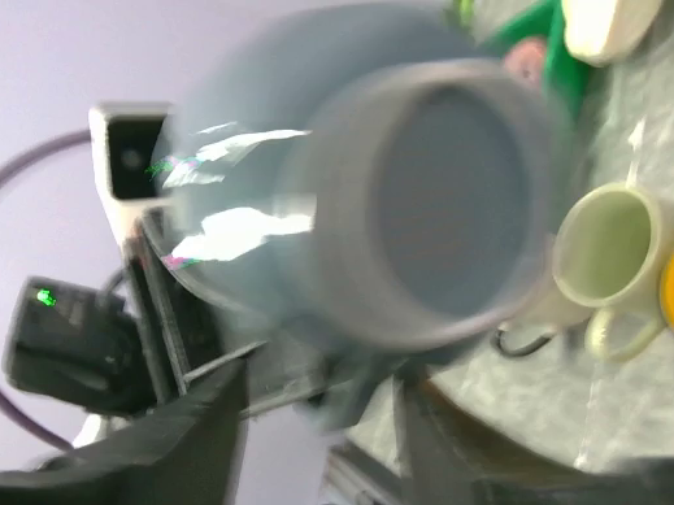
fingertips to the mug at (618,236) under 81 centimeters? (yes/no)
yes

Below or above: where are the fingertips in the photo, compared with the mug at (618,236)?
below

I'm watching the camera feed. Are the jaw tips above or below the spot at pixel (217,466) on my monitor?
above

